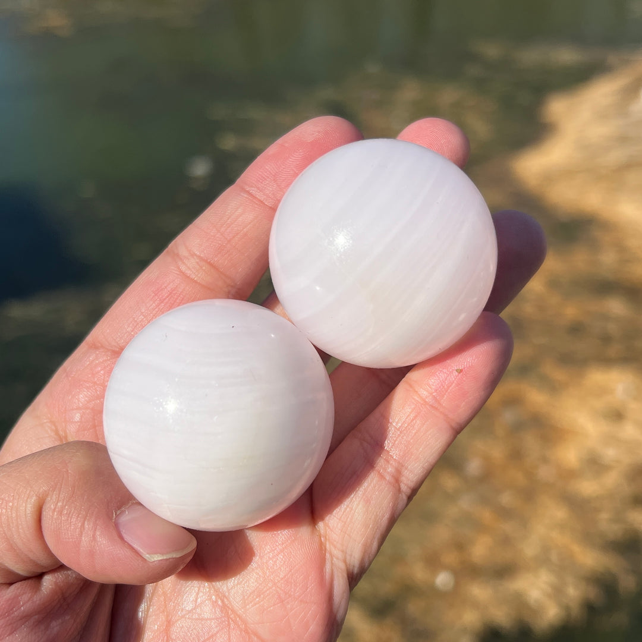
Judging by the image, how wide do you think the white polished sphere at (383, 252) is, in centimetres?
4.7
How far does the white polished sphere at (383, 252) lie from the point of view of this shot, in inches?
7.3
